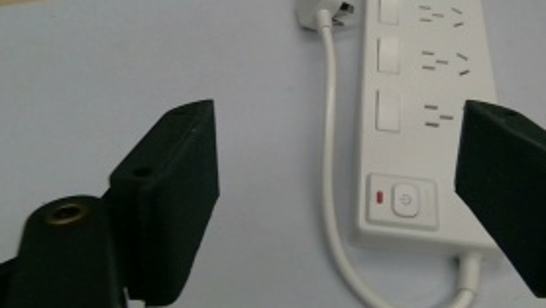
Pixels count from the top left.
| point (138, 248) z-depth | 3 inches |
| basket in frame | no |
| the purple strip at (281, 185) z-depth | not in this picture |
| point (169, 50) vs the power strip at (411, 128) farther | point (169, 50) |
